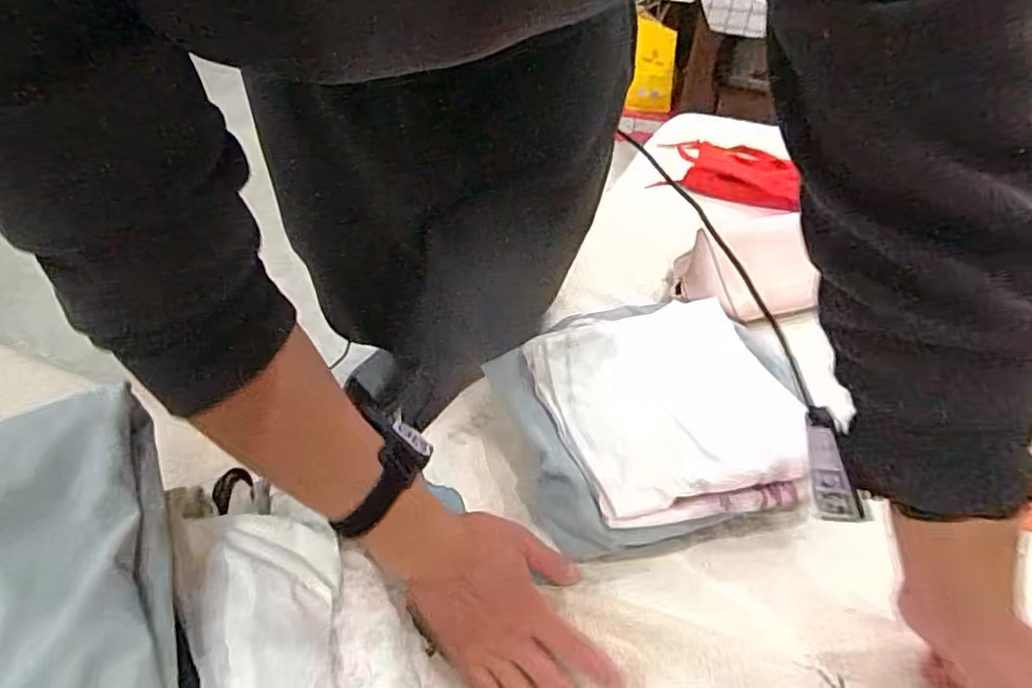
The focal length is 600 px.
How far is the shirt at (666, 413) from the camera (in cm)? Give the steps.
Opposite edges: (567, 447), (789, 389)
True span ≈ 23.2 cm
Span in the image = √((789 − 567)² + (447 − 389)²) = 229 px
Distance = focal length × true span / span in the image = 600 × 23.2 / 229 = 60.8 cm
